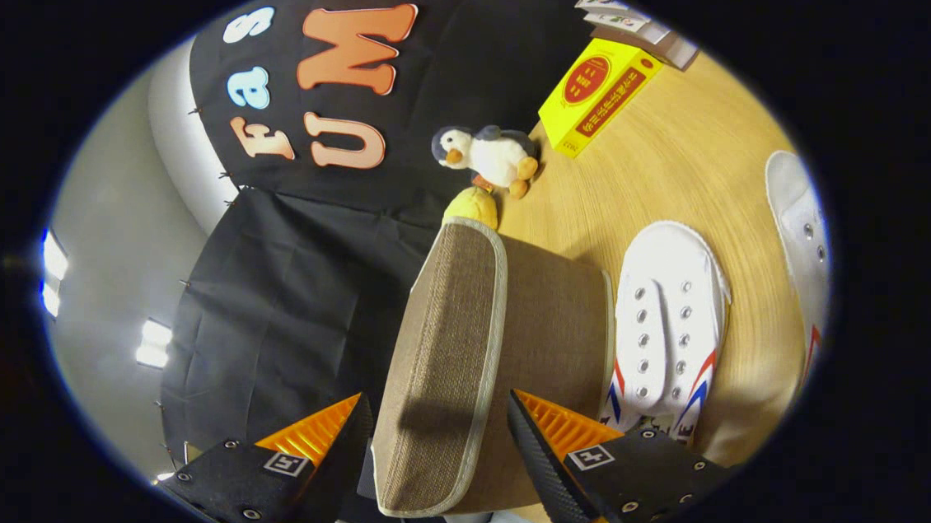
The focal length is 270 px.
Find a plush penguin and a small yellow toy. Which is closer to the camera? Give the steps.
Plush penguin: pixel (488, 156), depth: about 44.5 cm
Small yellow toy: pixel (471, 205), depth: about 55.8 cm
Compare the depths: 44.5 < 55.8
Closer: plush penguin
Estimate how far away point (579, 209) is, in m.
0.305
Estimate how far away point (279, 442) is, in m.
0.078
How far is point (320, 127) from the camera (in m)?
0.700
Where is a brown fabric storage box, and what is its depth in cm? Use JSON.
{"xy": [551, 325], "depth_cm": 17.9}
